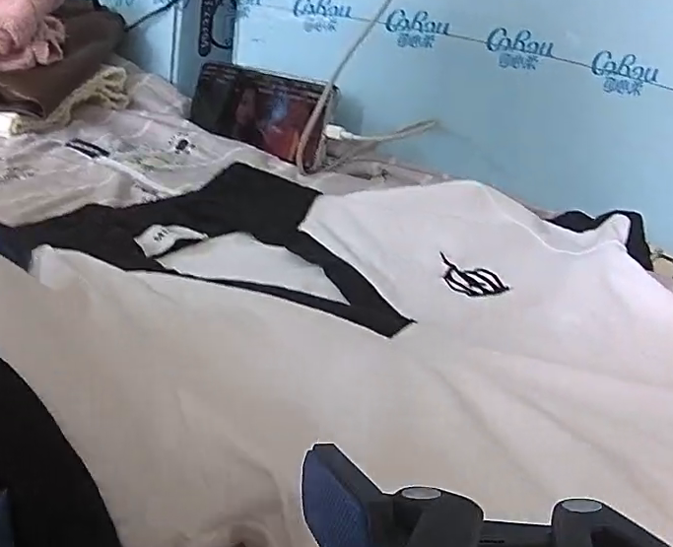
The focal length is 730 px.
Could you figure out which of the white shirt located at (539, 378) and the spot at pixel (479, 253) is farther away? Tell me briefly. The spot at pixel (479, 253), I'd say.
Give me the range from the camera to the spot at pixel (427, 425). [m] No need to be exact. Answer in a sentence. The depth is 0.26 m.
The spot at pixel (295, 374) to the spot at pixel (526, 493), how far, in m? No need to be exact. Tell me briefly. About 0.10 m apart.
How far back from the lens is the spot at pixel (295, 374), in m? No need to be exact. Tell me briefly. Roughly 0.28 m from the viewpoint.
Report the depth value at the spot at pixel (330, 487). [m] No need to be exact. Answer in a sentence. Its depth is about 0.12 m.
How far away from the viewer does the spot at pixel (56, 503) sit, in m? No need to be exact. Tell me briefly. Close to 0.13 m.
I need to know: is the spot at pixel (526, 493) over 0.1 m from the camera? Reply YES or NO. YES.
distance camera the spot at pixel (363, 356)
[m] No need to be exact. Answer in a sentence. That's 0.30 m.
